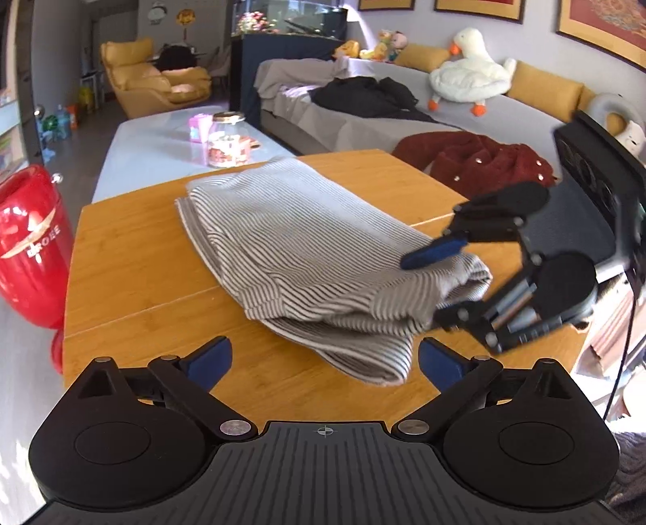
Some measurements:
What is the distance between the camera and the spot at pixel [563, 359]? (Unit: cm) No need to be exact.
~23 centimetres

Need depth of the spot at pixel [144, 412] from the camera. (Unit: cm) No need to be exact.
~6 centimetres

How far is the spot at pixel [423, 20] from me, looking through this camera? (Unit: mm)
~1514 millimetres

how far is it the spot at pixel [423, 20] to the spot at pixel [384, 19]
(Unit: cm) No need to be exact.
~43 centimetres

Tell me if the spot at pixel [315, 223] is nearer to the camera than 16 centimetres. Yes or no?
no

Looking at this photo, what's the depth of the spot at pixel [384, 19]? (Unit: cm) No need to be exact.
~179 centimetres

